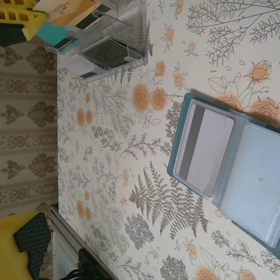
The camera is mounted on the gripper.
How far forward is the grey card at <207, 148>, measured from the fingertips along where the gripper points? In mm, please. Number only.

156

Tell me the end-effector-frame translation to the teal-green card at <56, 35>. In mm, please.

left by 164 / up by 38 / forward by 326

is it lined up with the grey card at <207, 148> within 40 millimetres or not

no

